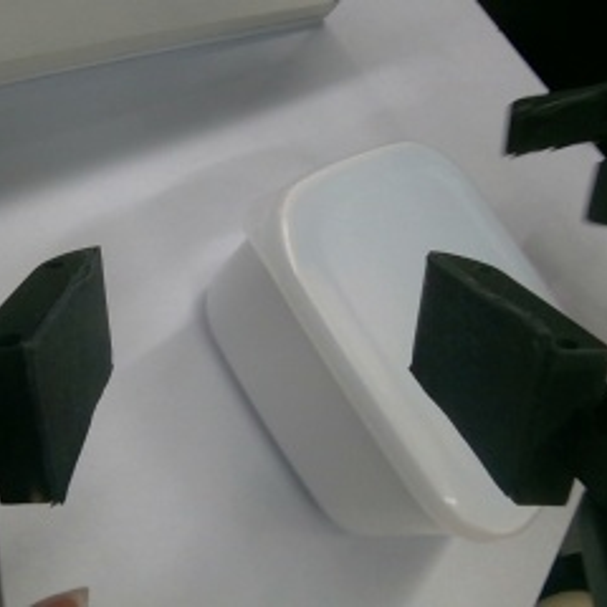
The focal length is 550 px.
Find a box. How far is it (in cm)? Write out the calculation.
Position in the image: (380, 314)
Endpoints: (292, 185), (526, 537)
Size in pixels = sqrt((526 - 292)^2 + (537 - 185)^2) = 423 px
Physical size: about 11.9 cm
Distance from the camera = focal length * physical size / size in pixels = 550 * 11.9 / 423 = 15.5 cm
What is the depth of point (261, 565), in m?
0.18
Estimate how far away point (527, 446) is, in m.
0.08
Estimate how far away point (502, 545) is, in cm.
23.5
